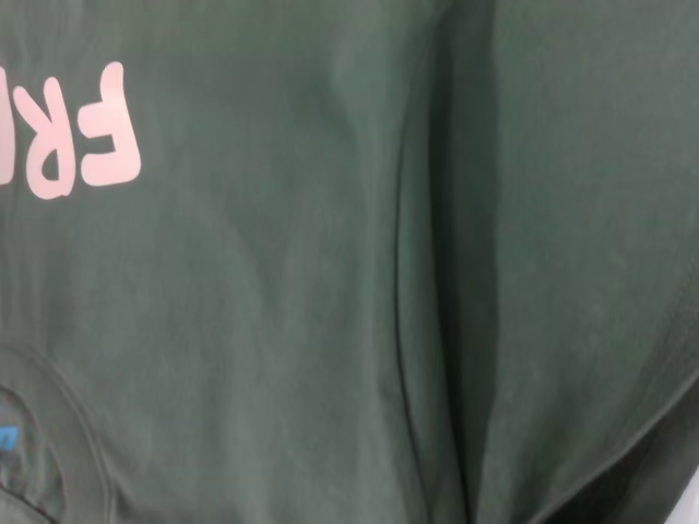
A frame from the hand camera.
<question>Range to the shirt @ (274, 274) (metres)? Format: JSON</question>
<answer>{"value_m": 0.237}</answer>
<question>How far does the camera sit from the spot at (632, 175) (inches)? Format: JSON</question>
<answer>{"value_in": 7.3}</answer>
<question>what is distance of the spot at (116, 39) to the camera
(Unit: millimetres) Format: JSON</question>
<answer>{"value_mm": 273}</answer>
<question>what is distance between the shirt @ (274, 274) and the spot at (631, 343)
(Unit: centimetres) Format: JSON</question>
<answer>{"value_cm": 11.9}</answer>
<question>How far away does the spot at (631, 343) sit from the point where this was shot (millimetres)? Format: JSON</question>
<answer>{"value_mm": 185}</answer>
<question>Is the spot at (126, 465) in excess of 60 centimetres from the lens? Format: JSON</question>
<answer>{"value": false}</answer>
